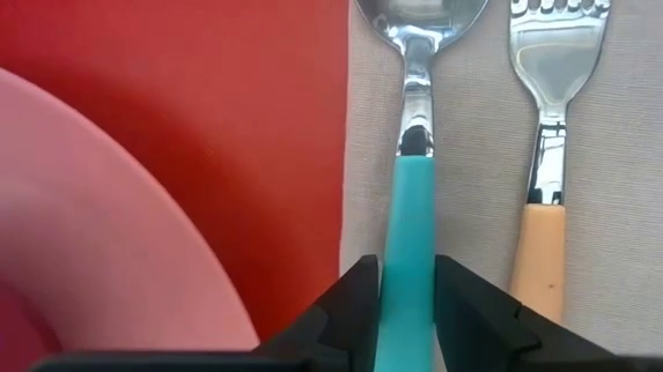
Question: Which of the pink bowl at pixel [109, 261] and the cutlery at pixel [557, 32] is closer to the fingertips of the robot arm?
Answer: cutlery

